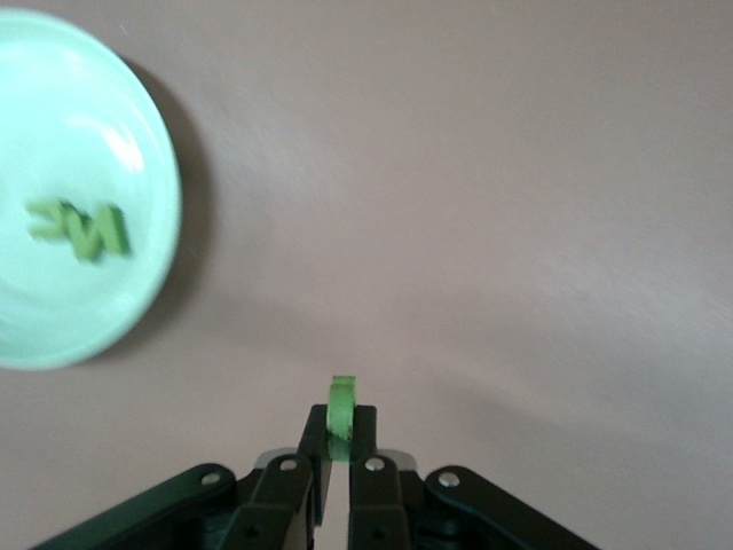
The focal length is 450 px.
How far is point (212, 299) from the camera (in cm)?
27.1
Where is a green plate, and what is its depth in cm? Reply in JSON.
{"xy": [85, 140], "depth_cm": 26.8}
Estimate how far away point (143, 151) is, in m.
0.262
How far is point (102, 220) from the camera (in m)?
0.264
